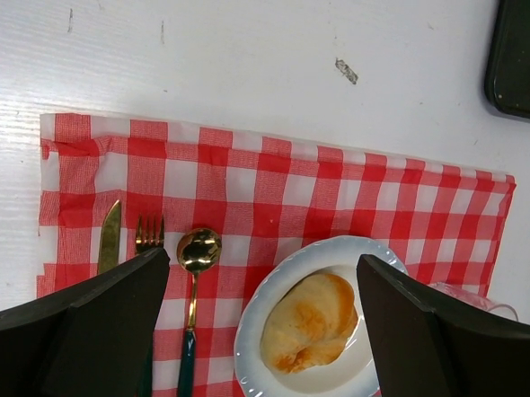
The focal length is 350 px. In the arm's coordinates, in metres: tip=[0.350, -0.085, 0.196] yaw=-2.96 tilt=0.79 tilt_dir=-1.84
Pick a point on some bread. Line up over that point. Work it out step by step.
Bread: at (309, 327)
Going straight down, the gripper lands at: (189, 204)
Error right in the image ≈ 0.091 m
Error up in the image ≈ -0.106 m
Image right, in the arm's axes = (cos(yaw), sin(yaw)) = (cos(-2.96), sin(-2.96)) = (-0.984, -0.181)
Image up, in the arm's axes = (-sin(yaw), cos(yaw)) = (0.181, -0.984)
Move = error right * image right + error up * image up = 0.091 * (-0.984, -0.181) + (-0.106) * (0.181, -0.984) = (-0.109, 0.088) m
New position = tip + move = (0.350, -0.085) + (-0.109, 0.088) = (0.241, 0.003) m
Distance to move = sqrt((-0.109)^2 + 0.088^2) = 0.140 m
Lined up before moving (within 0.02 m)? 0.140 >= 0.02, so no
